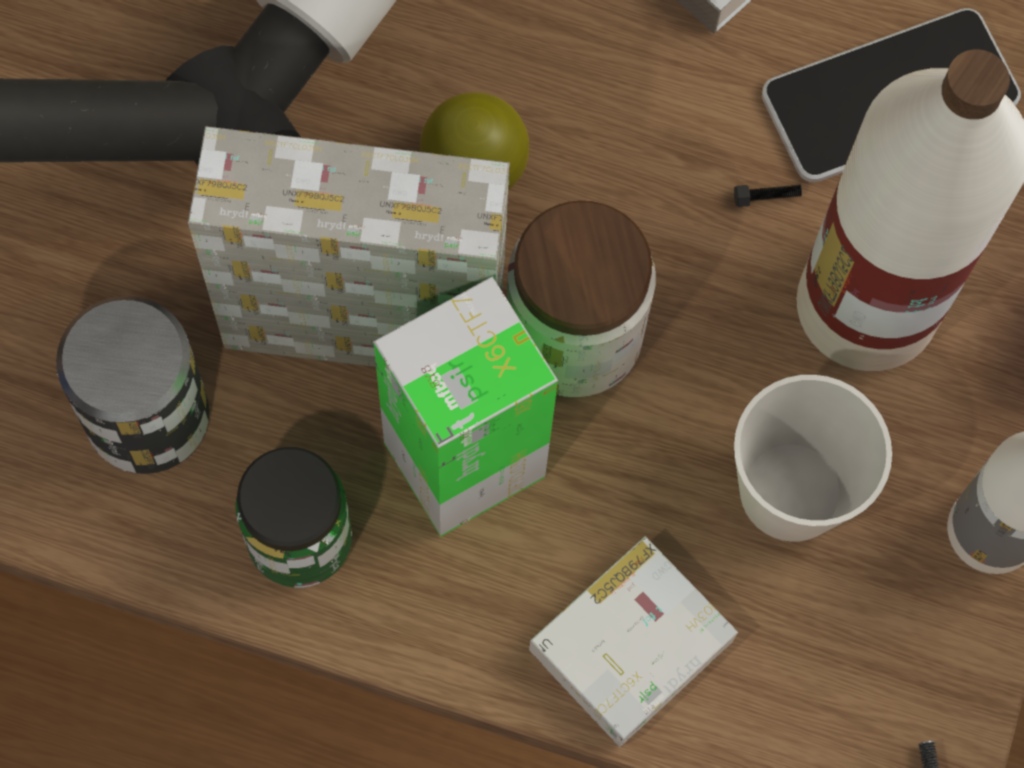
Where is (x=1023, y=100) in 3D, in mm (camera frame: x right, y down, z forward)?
(324, -180, 1436)

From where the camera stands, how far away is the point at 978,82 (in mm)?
1094

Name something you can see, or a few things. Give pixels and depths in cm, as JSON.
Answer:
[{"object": "jar", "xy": [294, 517], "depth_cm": 124.1}, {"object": "bolt", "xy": [764, 193], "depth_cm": 140.2}]

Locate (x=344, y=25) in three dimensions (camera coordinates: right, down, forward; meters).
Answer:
(-0.098, -0.209, 1.324)

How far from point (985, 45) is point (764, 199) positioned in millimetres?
179

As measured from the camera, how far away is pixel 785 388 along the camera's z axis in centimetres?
128.7

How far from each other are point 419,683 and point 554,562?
0.350 feet

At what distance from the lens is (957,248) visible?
3.908 ft

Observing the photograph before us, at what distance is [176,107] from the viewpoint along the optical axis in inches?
51.01

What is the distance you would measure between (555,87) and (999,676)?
0.454 m

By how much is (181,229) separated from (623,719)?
1.335ft

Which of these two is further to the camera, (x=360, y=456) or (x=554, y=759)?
(x=554, y=759)

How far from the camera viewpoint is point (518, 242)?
1.272 m

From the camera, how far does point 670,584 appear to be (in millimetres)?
1301

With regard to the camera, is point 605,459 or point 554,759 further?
point 554,759

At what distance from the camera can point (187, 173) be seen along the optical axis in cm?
140.7

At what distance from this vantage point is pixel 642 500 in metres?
1.347
